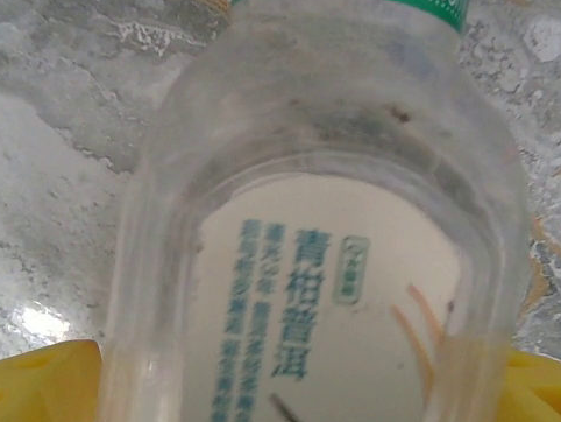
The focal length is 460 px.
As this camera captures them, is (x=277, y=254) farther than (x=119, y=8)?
No

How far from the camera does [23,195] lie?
0.11 metres

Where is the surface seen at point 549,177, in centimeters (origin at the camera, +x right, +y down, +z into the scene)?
(6.8, -0.8, 11.7)

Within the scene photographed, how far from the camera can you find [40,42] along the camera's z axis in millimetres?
101

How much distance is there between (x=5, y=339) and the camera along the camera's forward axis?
0.11 metres

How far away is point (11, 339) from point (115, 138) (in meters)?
0.06

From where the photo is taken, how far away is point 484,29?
10.9 centimetres

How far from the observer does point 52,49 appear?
10.2 centimetres

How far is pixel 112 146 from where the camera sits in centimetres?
10.7

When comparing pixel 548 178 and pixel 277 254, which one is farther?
pixel 548 178

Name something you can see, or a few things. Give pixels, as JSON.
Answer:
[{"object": "clear bottle", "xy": [331, 180]}]

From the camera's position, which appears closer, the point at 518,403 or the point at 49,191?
the point at 518,403

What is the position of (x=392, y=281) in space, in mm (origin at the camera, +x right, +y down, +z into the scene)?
(15, 10, 64)

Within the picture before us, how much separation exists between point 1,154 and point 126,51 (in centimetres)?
3.9

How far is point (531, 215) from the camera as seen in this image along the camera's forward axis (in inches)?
4.67

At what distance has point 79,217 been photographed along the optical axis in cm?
10.9

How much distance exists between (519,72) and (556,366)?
2.76 inches

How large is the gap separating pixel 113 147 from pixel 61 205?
1.9 cm
